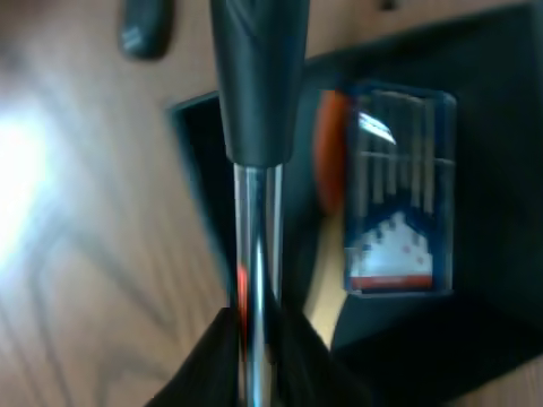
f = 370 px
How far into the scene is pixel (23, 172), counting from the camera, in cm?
Close to 20 cm.

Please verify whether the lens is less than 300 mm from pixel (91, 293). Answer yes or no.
Yes

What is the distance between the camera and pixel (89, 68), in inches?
It's 8 in away.

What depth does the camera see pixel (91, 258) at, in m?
I'd estimate 0.22 m.

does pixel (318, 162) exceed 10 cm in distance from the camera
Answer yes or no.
Yes

